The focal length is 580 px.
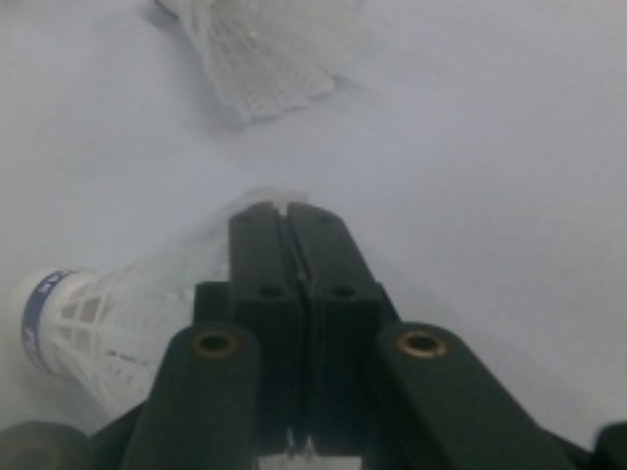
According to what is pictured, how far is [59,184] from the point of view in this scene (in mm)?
186

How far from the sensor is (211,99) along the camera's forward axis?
217 millimetres

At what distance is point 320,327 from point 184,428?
0.028 m

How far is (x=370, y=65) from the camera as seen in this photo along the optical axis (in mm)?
232

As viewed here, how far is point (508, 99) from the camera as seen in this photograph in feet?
0.725

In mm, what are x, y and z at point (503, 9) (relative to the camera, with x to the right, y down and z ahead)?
(81, -98, 260)

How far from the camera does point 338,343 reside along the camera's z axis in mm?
81

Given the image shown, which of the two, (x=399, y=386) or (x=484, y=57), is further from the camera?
(x=484, y=57)

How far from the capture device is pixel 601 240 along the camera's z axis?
0.594 feet

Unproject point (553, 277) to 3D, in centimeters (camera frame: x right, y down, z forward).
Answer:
(6.6, 1.2, 17.2)

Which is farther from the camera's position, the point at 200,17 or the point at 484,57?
the point at 484,57

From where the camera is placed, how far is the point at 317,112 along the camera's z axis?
21.3 centimetres

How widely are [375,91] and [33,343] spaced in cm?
14.9

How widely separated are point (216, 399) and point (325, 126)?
158 mm

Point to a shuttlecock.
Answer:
[107, 317]

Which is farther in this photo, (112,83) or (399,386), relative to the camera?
(112,83)

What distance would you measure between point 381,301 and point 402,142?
131 mm

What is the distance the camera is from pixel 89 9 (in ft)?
0.836
